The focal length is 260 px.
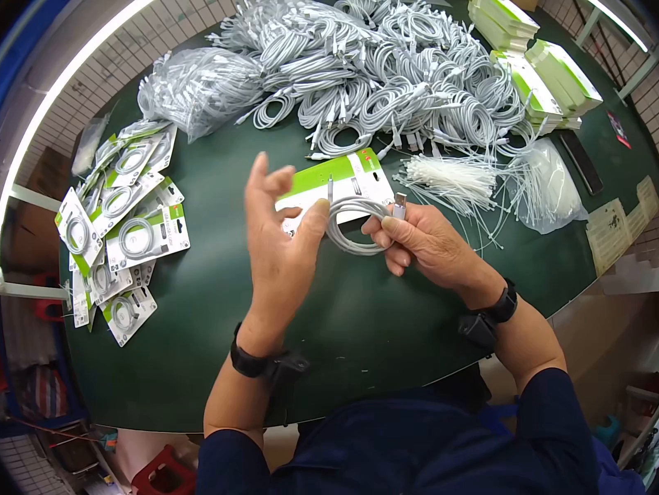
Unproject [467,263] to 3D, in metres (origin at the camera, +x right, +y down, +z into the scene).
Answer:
(0.152, 0.016, 0.252)

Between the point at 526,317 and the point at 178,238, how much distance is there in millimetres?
587

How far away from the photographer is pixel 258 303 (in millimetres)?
241

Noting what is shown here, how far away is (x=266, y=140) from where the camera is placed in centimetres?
45.5

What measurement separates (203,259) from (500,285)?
479 millimetres

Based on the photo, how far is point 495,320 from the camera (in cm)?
26.9

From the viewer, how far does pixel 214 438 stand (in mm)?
242

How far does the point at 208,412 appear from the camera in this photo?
0.27 meters

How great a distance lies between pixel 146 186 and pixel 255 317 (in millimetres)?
388

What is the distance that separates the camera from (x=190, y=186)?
469mm

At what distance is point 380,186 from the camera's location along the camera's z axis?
1.269ft

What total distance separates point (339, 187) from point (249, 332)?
0.25 m

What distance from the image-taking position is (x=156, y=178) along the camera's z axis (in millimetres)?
417

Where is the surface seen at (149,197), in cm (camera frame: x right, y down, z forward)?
(-39.1, -11.3, 44.6)

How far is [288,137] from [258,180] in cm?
24.1

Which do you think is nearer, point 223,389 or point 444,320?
point 223,389

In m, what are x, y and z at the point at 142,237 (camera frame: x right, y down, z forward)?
(-0.353, -0.024, 0.387)

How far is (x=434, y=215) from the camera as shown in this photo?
26.2 centimetres

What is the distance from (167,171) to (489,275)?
63.3 cm
